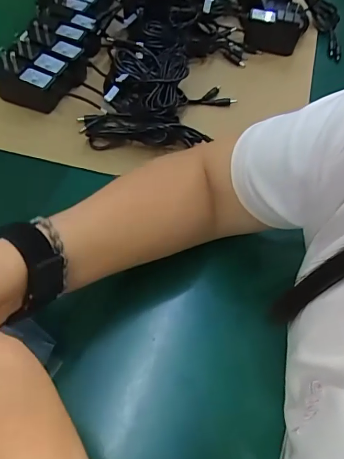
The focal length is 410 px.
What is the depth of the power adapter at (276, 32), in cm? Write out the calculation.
Opposite edges: (243, 24), (309, 24)
Physical size ≈ 8.9 cm
Size in the image = 309 − 243 = 66 px
Depth = focal length × physical size ÷ size in the image = 410 × 8.9 ÷ 66 = 55.3 cm
